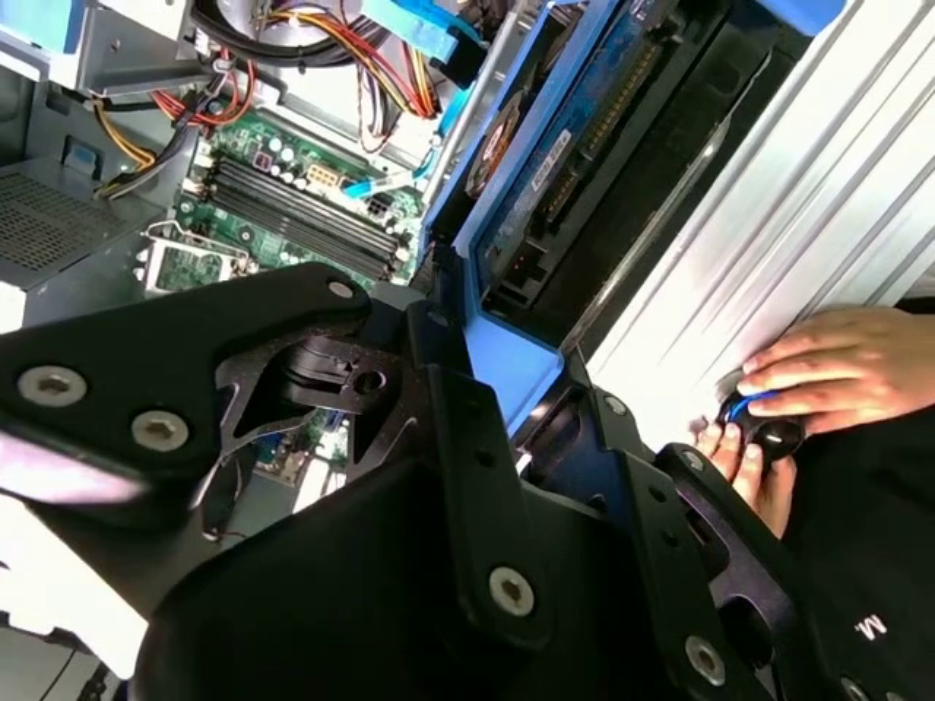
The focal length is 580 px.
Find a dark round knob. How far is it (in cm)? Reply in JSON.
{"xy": [763, 427], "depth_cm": 44.9}
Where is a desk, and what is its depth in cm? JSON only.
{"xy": [818, 161], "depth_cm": 40.0}
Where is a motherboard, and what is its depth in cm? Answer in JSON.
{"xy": [276, 205], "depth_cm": 39.9}
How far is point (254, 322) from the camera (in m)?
0.088
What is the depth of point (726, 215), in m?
0.419
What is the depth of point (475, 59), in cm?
18.6
